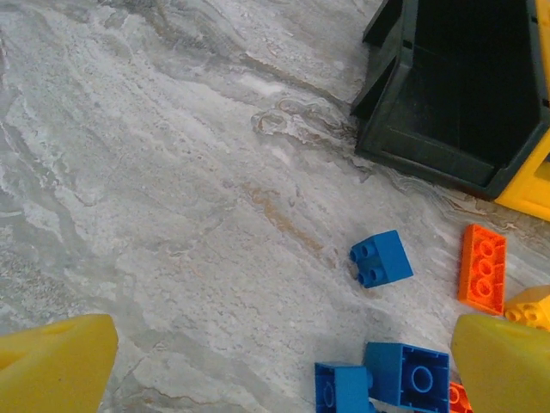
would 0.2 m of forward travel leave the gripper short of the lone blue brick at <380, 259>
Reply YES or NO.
NO

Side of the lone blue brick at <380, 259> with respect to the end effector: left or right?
Right

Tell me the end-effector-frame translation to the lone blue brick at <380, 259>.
Right by 0.062 m / down by 0.051 m / forward by 0.111 m

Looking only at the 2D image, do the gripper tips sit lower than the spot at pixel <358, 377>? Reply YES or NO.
NO

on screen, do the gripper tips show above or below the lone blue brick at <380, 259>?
Below

